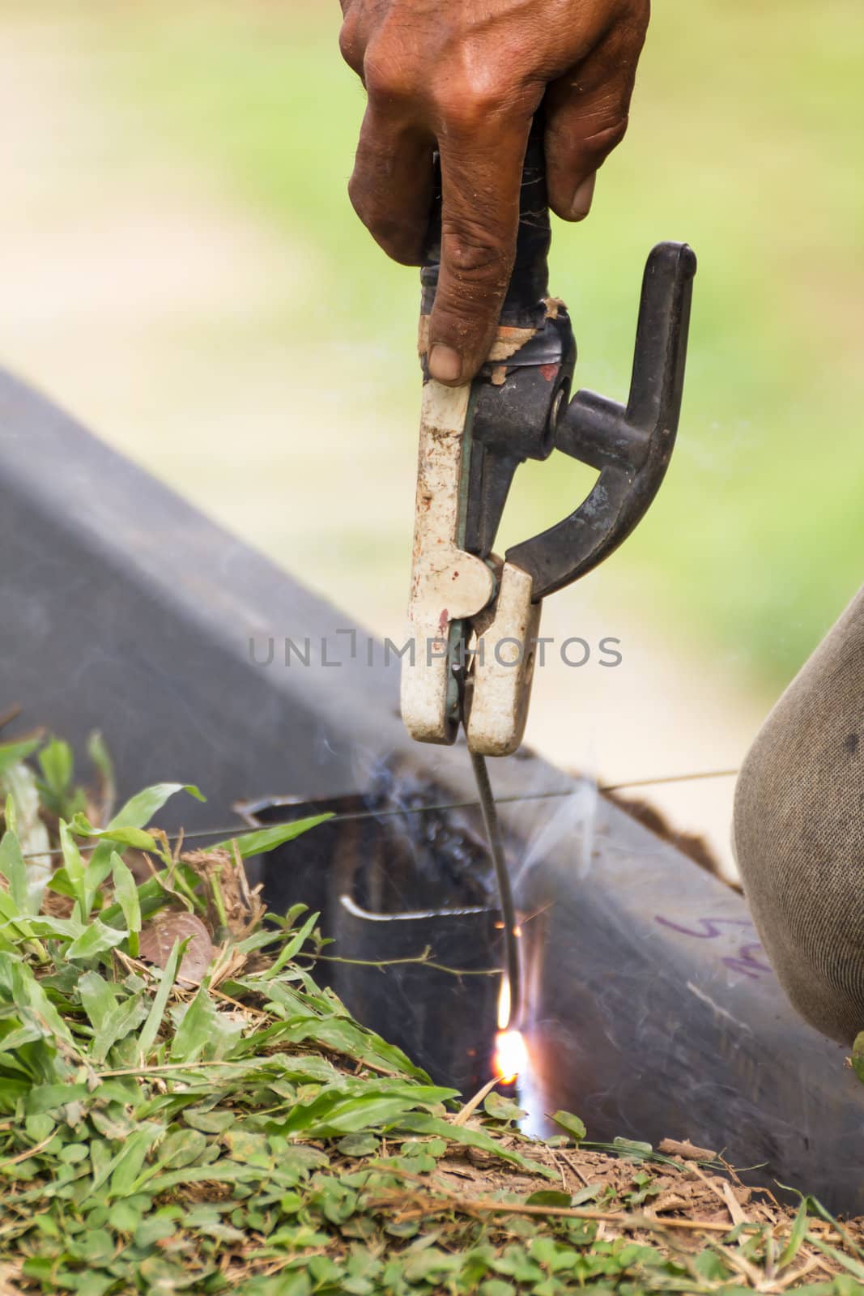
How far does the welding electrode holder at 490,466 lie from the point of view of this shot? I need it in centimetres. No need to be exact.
Around 55 centimetres.
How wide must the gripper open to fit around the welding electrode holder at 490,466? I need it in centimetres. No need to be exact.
Around 6 centimetres.
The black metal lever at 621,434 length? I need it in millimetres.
Around 107 millimetres.
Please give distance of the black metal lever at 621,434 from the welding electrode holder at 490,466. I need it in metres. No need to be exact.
Around 0.04 metres.
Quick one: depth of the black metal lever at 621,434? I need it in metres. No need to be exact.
Around 0.53 metres.
